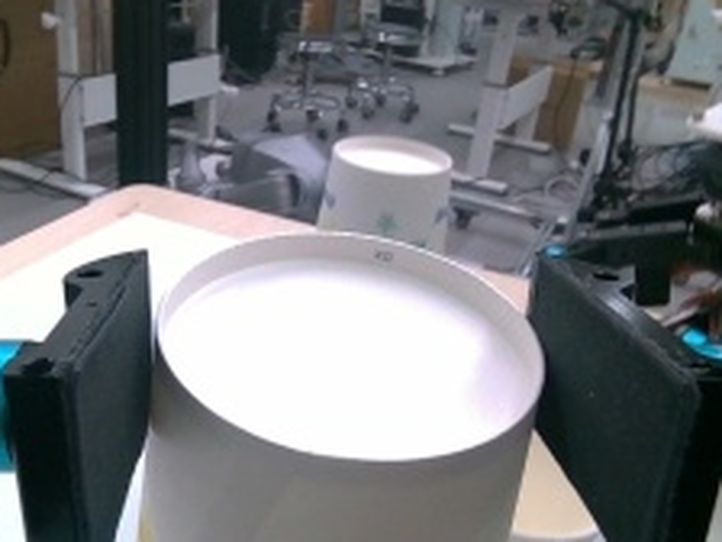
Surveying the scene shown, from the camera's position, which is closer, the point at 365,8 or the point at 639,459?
the point at 639,459

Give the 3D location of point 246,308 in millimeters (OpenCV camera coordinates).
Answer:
(-15, 5, 90)

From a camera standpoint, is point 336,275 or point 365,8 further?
point 365,8

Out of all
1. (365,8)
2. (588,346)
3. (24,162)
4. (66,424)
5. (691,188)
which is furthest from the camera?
(365,8)

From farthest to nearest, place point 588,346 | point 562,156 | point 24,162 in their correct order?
point 562,156 > point 24,162 > point 588,346

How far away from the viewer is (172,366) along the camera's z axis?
0.077 meters

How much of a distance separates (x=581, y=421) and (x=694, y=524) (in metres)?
0.017

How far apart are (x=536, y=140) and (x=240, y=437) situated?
3544 millimetres

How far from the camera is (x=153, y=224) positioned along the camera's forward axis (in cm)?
63.7

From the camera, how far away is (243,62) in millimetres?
3758

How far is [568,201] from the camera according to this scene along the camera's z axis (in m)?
2.792

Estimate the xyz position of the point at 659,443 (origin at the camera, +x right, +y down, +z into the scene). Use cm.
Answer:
(2.9, 1.7, 7.3)

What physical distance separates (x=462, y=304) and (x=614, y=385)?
0.025 metres

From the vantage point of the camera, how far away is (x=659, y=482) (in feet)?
0.238

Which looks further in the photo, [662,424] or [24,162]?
[24,162]

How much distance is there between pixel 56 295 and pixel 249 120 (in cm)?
293.9

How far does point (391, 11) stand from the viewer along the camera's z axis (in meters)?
4.571

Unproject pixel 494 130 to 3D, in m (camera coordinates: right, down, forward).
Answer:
(0.488, -0.522, 2.714)

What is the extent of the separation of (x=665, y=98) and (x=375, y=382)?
164.74 inches

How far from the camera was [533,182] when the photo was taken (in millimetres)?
2962

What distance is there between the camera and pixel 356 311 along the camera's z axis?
0.093 meters

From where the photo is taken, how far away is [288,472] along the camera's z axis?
0.224 ft

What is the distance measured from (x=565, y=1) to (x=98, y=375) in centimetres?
159.8
